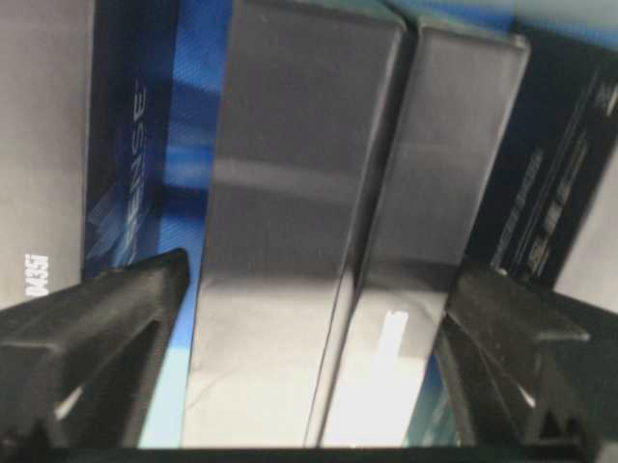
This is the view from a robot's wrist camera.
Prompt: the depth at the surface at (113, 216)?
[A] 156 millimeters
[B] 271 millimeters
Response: [A] 156 millimeters

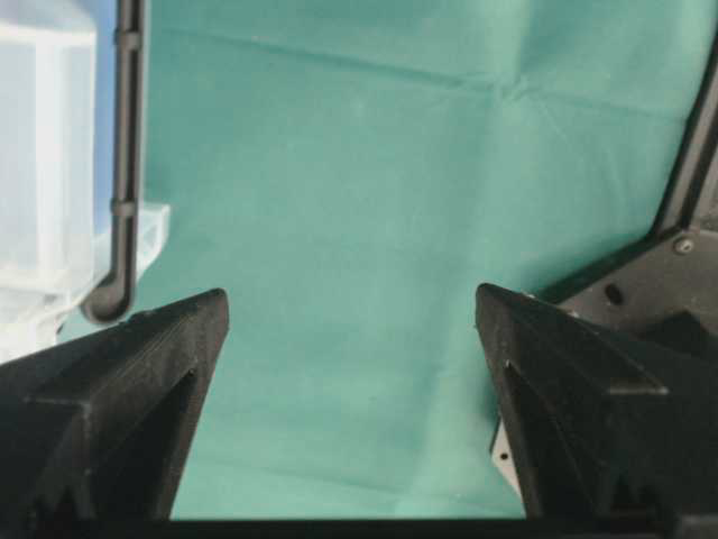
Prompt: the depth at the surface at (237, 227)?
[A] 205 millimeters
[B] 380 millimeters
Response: [B] 380 millimeters

